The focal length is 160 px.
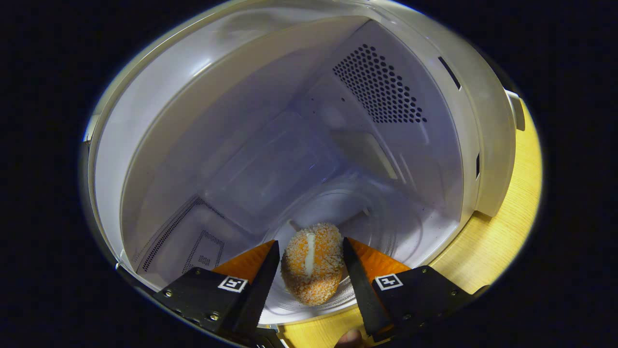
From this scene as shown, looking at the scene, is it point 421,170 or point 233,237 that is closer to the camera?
point 421,170

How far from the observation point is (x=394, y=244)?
129 millimetres

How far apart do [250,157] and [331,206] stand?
0.563ft

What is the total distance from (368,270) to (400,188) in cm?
12.1

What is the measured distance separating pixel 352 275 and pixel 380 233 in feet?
0.254

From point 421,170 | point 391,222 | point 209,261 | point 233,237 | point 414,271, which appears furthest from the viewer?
point 233,237

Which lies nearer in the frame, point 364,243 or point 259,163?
point 364,243

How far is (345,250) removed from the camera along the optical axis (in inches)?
4.80

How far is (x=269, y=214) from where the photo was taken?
0.314 metres

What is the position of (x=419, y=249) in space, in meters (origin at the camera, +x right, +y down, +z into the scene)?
(0.103, 0.076, 0.102)

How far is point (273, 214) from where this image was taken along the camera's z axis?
0.317 m

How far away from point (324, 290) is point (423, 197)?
0.137 m

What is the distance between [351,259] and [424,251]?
2.83 inches

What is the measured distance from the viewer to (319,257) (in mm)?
113

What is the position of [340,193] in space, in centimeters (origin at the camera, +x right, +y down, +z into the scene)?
(5.2, 3.0, 25.5)

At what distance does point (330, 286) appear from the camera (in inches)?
3.87

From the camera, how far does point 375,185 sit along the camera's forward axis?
0.684 ft

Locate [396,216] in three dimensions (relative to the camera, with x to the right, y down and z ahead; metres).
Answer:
(0.100, 0.051, 0.154)

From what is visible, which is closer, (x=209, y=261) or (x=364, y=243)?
(x=364, y=243)

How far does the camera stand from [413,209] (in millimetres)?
141

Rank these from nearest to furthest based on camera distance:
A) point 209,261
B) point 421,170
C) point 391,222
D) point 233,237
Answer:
point 421,170 < point 391,222 < point 209,261 < point 233,237

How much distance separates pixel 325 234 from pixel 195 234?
0.248m

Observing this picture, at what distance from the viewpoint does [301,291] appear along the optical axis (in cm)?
9.6
